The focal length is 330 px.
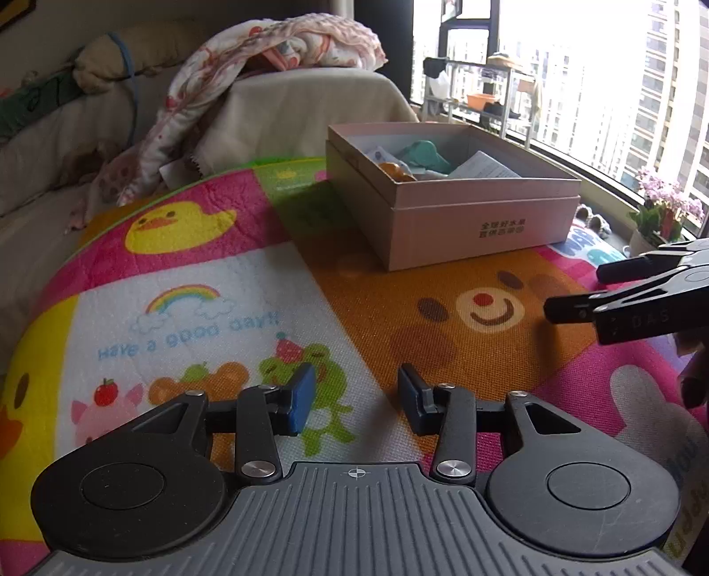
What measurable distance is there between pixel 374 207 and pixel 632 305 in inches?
7.25

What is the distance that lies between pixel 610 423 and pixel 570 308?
7.6cm

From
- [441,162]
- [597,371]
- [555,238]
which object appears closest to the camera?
[597,371]

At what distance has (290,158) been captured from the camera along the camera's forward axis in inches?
17.73

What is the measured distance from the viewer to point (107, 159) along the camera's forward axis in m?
0.630

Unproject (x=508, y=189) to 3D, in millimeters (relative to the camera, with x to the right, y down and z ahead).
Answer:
(115, -78, 222)

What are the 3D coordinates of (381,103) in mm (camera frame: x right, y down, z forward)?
(40, -293, 454)

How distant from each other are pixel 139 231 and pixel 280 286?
0.191 metres

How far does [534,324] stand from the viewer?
0.652ft

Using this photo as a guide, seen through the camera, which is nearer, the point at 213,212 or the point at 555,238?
the point at 555,238

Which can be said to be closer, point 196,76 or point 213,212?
point 213,212

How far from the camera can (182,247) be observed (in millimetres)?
264

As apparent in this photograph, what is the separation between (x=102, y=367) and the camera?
0.157 m

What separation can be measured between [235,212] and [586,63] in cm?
249.8

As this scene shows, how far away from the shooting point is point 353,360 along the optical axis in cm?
17.9

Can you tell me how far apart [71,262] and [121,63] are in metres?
0.828

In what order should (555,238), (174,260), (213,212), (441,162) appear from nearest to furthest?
(174,260), (555,238), (213,212), (441,162)

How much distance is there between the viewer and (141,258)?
0.247 m

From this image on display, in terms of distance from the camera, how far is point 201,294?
21.4 cm

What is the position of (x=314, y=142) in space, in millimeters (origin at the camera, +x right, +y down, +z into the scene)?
(-61, -226, 460)

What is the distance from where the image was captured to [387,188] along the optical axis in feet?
0.694

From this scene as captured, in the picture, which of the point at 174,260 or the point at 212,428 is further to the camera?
the point at 174,260
